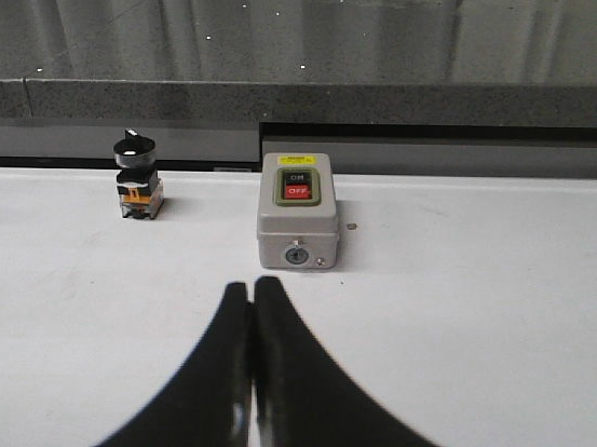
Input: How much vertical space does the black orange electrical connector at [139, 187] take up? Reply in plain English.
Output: In this pose, the height of the black orange electrical connector at [139, 187] is 6.6 centimetres.
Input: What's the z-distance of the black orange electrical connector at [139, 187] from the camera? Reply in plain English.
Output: The z-distance from the camera to the black orange electrical connector at [139, 187] is 44.4 centimetres.
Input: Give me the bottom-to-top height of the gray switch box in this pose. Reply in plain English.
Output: As it sits, the gray switch box is 5.2 centimetres tall.
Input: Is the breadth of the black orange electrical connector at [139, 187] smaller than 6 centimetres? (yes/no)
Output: yes
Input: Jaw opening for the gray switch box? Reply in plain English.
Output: The estimated width of the gray switch box is 5.5 centimetres.
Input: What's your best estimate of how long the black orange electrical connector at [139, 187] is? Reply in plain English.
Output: Tip to tip, the black orange electrical connector at [139, 187] measures about 7.5 centimetres.
